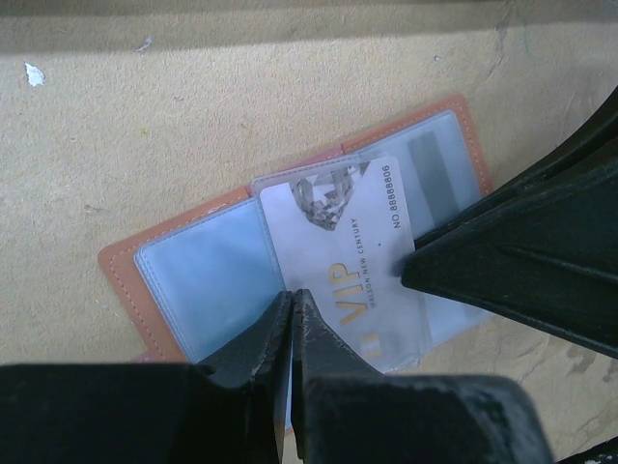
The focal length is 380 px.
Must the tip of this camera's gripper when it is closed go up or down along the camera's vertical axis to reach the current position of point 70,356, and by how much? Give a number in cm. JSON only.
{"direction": "down", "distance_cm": 2.0}

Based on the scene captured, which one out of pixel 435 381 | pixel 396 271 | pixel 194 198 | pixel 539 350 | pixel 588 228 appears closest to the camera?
pixel 435 381

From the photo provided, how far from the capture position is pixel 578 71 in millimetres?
183

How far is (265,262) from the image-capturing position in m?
0.152

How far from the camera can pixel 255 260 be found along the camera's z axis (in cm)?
15.0

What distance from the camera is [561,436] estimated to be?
21.3 cm

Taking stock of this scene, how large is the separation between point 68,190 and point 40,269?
0.029 metres

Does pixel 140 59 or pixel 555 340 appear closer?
pixel 140 59

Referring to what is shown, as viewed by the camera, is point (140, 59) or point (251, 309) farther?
point (251, 309)

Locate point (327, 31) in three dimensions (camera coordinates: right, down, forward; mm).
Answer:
(6, -80, 147)

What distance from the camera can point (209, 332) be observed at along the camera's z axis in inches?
5.87

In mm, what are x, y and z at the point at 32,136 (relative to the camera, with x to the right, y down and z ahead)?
(-95, -33, 125)

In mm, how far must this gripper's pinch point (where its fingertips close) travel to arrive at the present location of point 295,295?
14

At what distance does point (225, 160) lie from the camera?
0.143m

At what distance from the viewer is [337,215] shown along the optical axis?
0.155 meters

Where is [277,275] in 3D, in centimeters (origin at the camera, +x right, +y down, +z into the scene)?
(-1.5, 1.6, 15.4)

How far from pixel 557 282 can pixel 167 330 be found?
0.462 feet

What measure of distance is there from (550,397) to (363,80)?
0.646ft

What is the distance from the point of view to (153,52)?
0.132 meters

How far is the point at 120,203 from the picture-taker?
135mm

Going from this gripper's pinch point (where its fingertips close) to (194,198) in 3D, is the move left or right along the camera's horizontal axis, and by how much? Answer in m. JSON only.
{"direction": "left", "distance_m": 0.037}

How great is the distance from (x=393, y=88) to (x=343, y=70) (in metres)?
0.023

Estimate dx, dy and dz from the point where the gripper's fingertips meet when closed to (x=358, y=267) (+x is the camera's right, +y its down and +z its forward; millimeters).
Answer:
(27, -11, 11)

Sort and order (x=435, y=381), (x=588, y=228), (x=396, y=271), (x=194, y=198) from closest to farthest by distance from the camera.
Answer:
(x=435, y=381) < (x=588, y=228) < (x=194, y=198) < (x=396, y=271)

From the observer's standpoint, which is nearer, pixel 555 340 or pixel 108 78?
pixel 108 78

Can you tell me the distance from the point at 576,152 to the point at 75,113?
171 mm

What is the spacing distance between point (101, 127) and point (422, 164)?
127 millimetres
